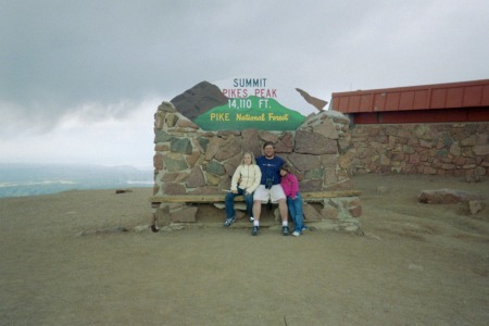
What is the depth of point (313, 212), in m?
5.527
